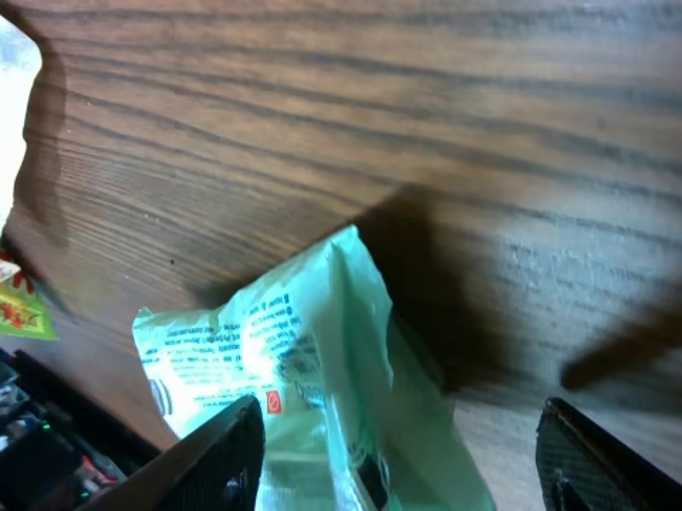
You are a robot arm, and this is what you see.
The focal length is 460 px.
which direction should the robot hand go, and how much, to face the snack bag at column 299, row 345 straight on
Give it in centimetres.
You'd go 1.9 cm left and 1.8 cm up.
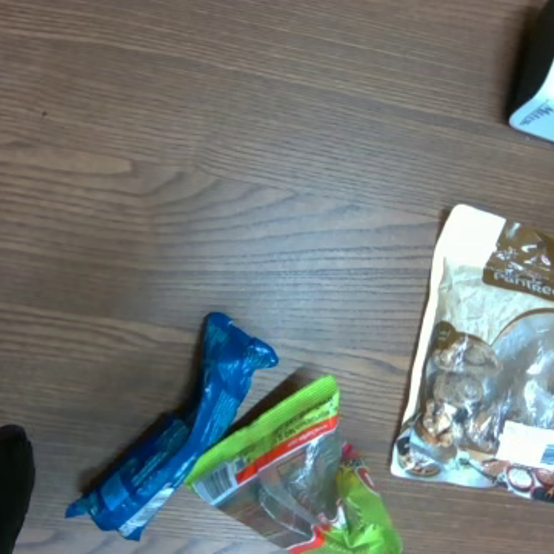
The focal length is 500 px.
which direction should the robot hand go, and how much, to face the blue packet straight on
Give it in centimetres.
You'd go 11.2 cm left and 21.3 cm down.
